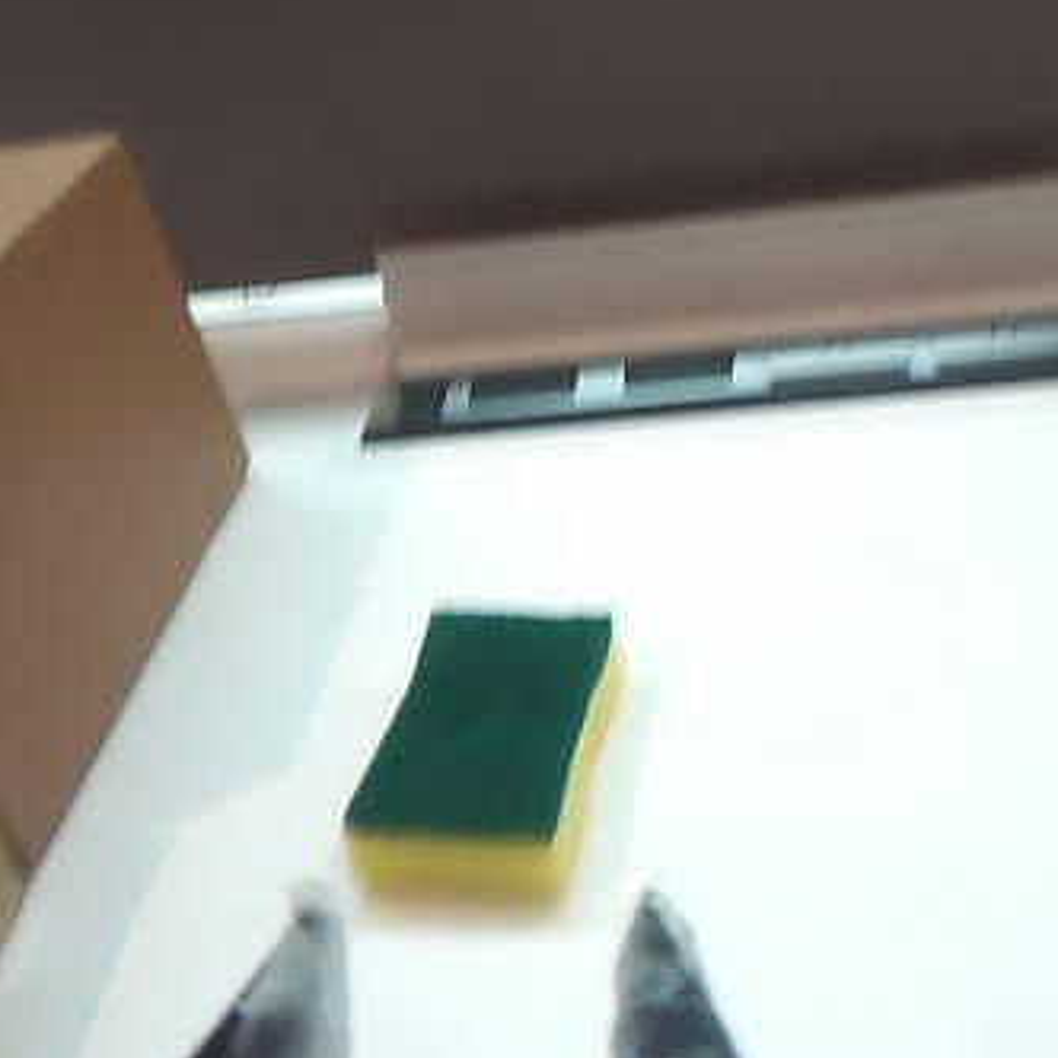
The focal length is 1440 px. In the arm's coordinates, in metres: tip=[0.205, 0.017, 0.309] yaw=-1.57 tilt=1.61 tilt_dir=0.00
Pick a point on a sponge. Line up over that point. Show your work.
Sponge: pixel (489, 750)
Spot straight below the gripper: below the picture
Offset right in the picture ~ -0.082 m
Offset up in the picture ~ 0.284 m
Picture right, in the arm's axes = (cos(yaw), sin(yaw)) = (cos(-1.57), sin(-1.57)) = (0.001, -1.000)
Picture up, in the arm's axes = (-sin(yaw), cos(yaw)) = (1.000, 0.001)
Move = offset right * picture right + offset up * picture up = -0.082 * (0.001, -1.000) + 0.284 * (1.000, 0.001) = (0.284, 0.082) m
New position = tip + move = (0.205, 0.017) + (0.284, 0.082) = (0.489, 0.099) m
Length of the move = sqrt(0.284**2 + 0.082**2) = 0.296 m
Already lined up (within 0.02 m)? 0.296 >= 0.02, so no
